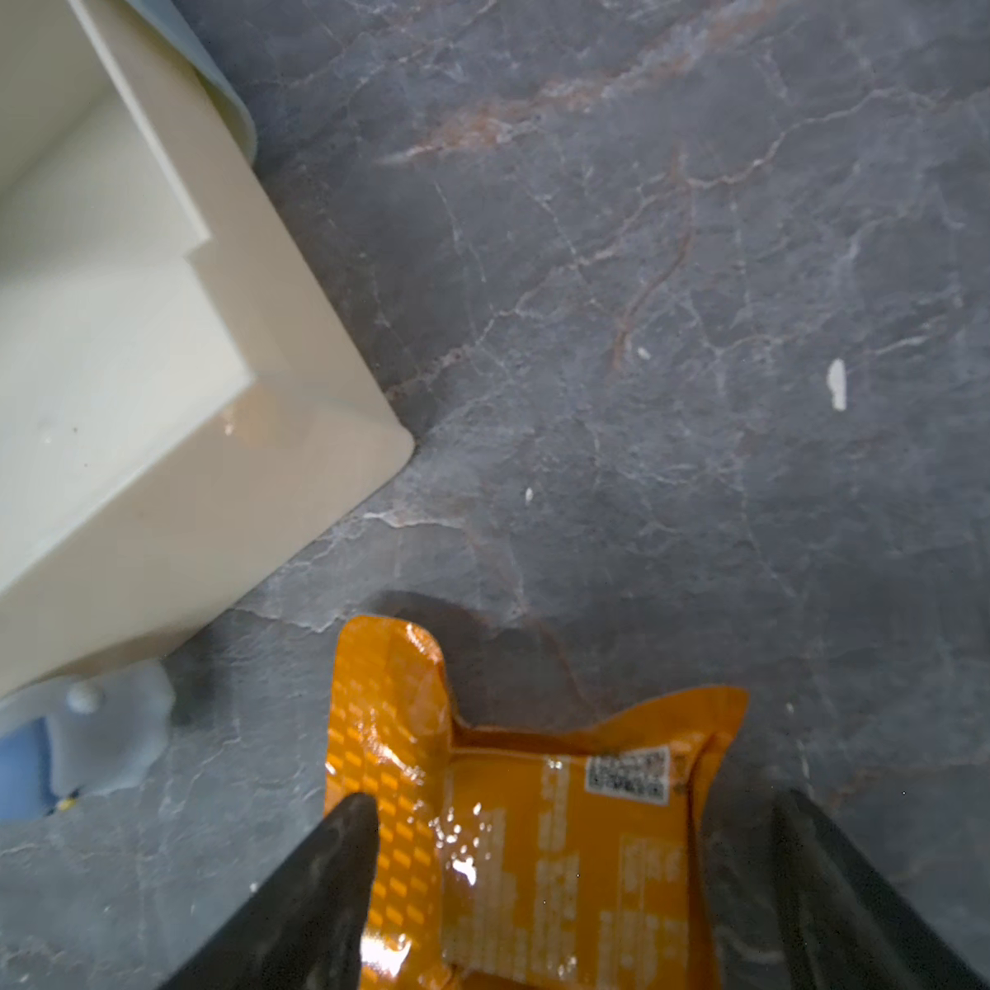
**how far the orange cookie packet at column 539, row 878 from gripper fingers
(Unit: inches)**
roughly 0.4 inches

